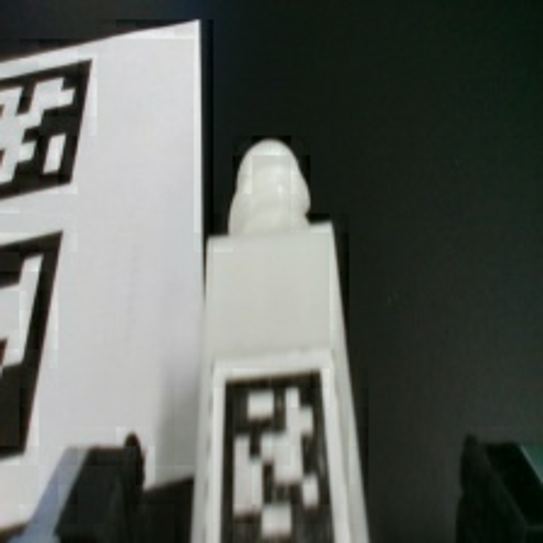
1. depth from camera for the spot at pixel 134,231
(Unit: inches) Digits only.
5.4
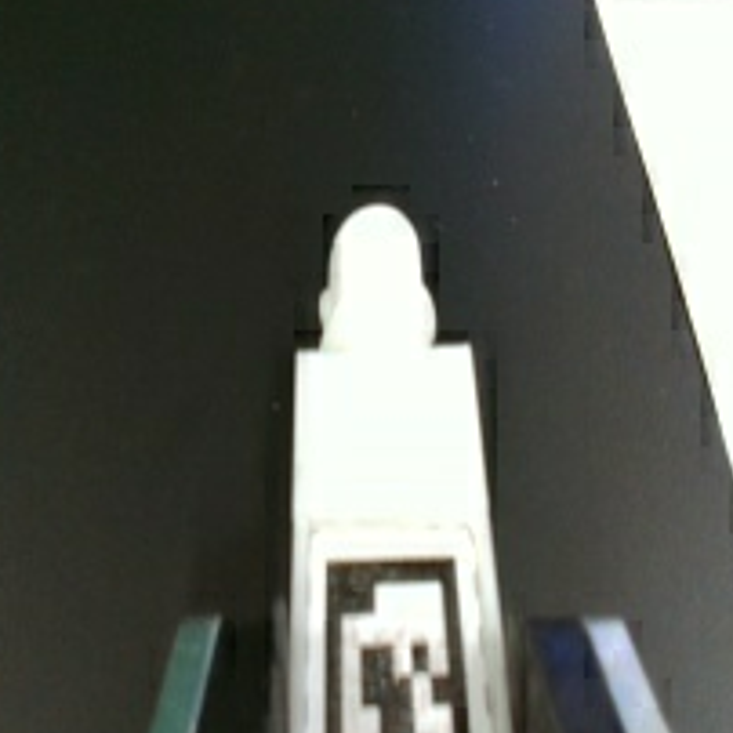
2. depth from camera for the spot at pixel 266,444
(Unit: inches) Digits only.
5.1
